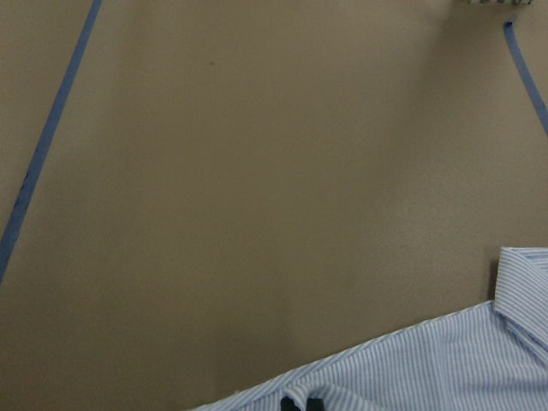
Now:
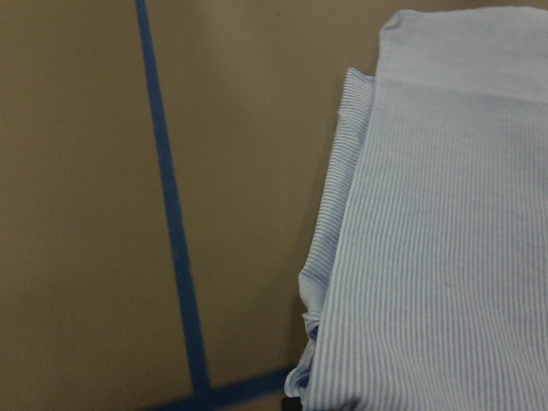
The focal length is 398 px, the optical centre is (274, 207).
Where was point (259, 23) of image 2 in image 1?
[187, 59]
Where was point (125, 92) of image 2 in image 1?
[31, 101]
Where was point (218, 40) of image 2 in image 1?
[141, 68]
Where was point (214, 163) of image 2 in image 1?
[72, 197]
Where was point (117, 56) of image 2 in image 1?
[42, 62]
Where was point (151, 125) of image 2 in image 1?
[37, 141]
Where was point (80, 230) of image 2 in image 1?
out of view
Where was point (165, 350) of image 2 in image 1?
out of view
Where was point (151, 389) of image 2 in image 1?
out of view
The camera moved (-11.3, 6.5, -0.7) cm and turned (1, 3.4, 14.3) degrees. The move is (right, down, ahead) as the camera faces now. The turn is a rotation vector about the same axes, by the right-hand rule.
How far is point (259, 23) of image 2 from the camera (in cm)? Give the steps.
Same point in image 1: (187, 59)
Lens distortion: small
Corrected for the turn = (187, 59) rotated by (-1, -3.4, -14.3) degrees = (129, 94)
Shift in x = 129 - 259 = -130 px
Pixels from centre = 129 - 274 = -145 px
Depth = (focal length * move right - pixels from centre * move ahead) / shift = (398 * (-11.3) - (-145) * (-0.7)) / (-130) = (-4497.4 - 101.5) / (-130) = -4598.9 / (-130) = 35.4 cm
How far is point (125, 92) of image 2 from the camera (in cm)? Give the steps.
Same point in image 1: (31, 101)
Lens distortion: small
Corrected for the turn = (31, 101) rotated by (-1, -3.4, -14.3) degrees = (-20, 173)
Shift in x = -20 - 125 = -145 px
Pixels from centre = -20 - 274 = -294 px
Depth = (focal length * move right - pixels from centre * move ahead) / shift = (398 * (-11.3) - (-294) * (-0.7)) / (-145) = (-4497.4 - 205.8) / (-145) = -4703.2 / (-145) = 32.4 cm
